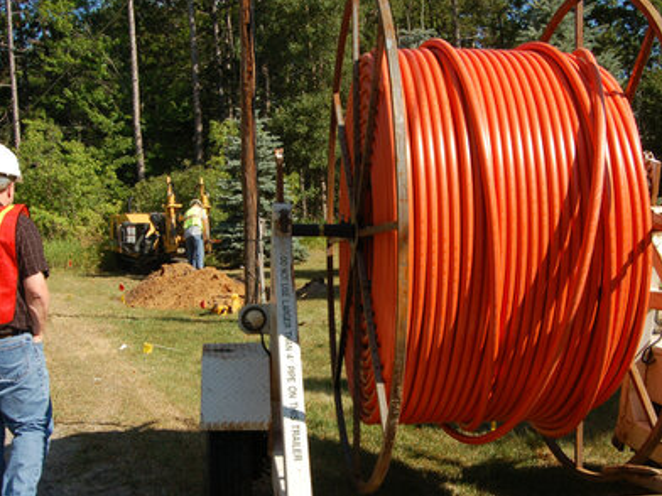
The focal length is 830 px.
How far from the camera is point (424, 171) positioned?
3480mm

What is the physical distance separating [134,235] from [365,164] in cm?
1814

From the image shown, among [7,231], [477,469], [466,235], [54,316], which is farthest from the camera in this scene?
[54,316]

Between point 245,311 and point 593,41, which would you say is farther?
point 593,41

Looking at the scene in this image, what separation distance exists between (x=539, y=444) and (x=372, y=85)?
3.28m

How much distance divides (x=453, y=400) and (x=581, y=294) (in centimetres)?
75

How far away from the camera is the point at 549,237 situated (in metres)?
3.53

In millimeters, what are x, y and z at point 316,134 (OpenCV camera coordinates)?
(-559, -4461, 32543)

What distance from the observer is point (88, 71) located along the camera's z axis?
42351mm

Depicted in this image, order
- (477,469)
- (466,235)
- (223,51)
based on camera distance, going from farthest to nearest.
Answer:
1. (223,51)
2. (477,469)
3. (466,235)

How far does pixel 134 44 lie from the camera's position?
3690 cm

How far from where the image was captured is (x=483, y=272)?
3.54 metres

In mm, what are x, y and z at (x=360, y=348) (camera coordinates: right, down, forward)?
(155, 526, 4350)

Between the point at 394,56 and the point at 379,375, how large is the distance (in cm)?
154

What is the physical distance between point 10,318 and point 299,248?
54.2 feet

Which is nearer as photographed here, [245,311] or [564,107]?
[564,107]

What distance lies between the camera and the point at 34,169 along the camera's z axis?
29628 mm

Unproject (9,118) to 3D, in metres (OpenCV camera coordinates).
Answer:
(-16.38, -6.58, 42.43)

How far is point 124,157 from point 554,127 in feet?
132

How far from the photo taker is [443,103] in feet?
12.1

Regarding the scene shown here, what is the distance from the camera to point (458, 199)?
138 inches

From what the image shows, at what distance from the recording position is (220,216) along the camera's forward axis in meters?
23.0
